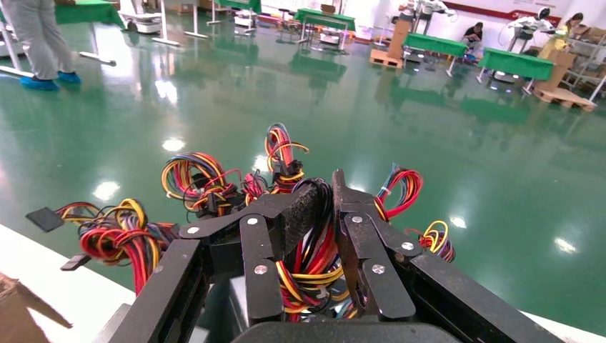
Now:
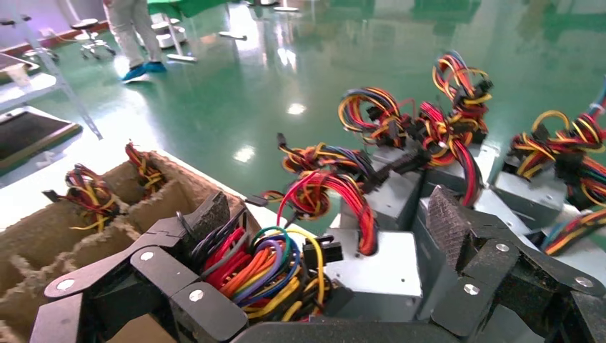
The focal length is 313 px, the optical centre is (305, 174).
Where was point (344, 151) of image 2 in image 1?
[149, 227]
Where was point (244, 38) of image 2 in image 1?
[112, 63]
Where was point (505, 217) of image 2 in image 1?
hidden
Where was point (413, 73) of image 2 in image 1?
[289, 120]
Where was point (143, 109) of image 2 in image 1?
out of view
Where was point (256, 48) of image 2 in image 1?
[126, 76]
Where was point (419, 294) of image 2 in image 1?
out of view
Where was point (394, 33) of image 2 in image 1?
[274, 81]
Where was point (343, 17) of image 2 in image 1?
[227, 59]
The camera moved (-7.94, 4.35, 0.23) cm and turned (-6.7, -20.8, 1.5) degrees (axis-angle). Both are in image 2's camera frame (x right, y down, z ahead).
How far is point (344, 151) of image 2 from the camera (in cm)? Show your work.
In image 1: (149, 227)
Lens distortion: small
Corrected for the turn = (149, 227) rotated by (6.7, 20.8, -1.5) degrees = (276, 188)
Parallax in x = 276 - 344 = -68 px
Pixels from centre = 276 - 305 = -29 px
Depth = (focal length * move right - pixels from centre * move ahead) / parallax = (313 * (-7.94) - (-29) * 0.23) / (-68) = (-2485.22 - (-6.67)) / (-68) = -2478.55 / (-68) = 36.4 cm
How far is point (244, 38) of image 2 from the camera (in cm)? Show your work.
In image 1: (112, 63)
Lens distortion: small
Corrected for the turn = (112, 63) rotated by (6.7, 20.8, -1.5) degrees = (237, 42)
Parallax in x = 237 - 244 = -7 px, too small to triangulate
Depth: about 405.9 cm
